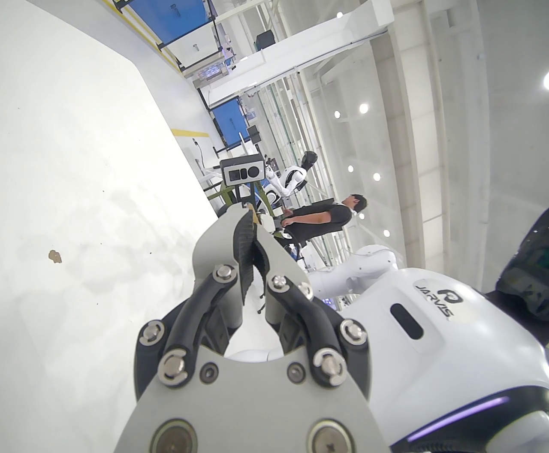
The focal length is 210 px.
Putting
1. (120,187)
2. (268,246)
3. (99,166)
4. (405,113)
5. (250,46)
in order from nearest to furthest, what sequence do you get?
1. (268,246)
2. (99,166)
3. (120,187)
4. (405,113)
5. (250,46)

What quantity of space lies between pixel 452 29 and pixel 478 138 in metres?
1.45

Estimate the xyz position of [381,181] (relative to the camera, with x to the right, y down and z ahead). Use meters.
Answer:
(2.784, -1.096, 4.607)

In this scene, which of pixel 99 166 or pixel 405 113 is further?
pixel 405 113

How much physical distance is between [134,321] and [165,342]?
0.775 feet

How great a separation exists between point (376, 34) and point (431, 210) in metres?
3.14

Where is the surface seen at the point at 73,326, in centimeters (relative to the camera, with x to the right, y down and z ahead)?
(-17.8, 9.3, 18.3)

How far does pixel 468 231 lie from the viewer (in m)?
3.24

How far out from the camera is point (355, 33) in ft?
10.12

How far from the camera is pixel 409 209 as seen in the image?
4.20 m

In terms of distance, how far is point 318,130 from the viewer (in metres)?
5.32

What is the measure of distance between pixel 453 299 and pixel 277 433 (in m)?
0.41

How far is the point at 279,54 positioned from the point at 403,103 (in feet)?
7.80

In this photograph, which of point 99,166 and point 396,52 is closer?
point 99,166

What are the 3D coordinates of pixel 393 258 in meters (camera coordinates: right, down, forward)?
(0.349, 0.077, 0.525)

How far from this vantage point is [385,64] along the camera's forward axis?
3240 mm

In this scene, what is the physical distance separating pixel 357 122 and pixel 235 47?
341.4cm

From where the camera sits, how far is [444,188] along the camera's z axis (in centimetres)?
343.1

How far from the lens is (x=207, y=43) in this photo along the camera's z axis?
391.4 centimetres

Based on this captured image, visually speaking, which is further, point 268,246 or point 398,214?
point 398,214

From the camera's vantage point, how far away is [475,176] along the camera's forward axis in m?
2.79

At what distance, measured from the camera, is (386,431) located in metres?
0.27

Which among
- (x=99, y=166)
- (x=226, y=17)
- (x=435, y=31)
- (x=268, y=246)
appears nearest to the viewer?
(x=268, y=246)
